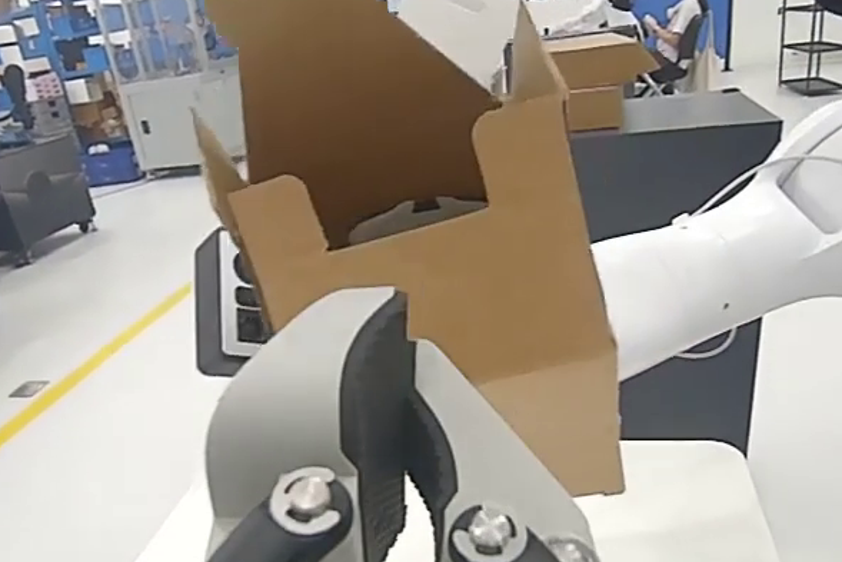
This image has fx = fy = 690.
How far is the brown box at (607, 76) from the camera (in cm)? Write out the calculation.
Actual size ~ 16.3 cm
Edge pixels: (597, 33), (620, 126)
Apparent size = sqrt((620 - 597)**2 + (126 - 33)**2) = 96 px
Distance = focal length * actual size / apparent size = 690 * 16.3 / 96 = 117.2 cm
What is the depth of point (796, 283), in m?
0.418
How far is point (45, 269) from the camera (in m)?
4.051
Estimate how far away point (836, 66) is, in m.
5.966
